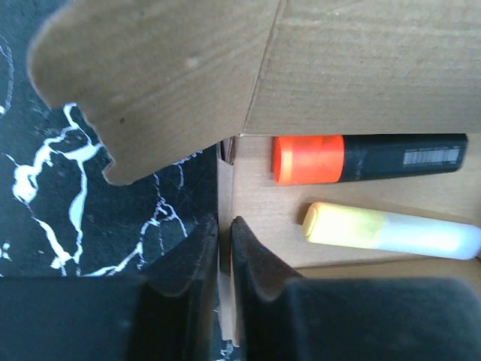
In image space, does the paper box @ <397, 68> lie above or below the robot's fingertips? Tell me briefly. The paper box @ <397, 68> appears above the robot's fingertips in the camera image.
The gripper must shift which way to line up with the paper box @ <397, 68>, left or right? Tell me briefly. Compared with the jaws, the paper box @ <397, 68> is off to the right.
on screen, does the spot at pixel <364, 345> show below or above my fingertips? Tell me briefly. In the image, the spot at pixel <364, 345> is below the fingertips.
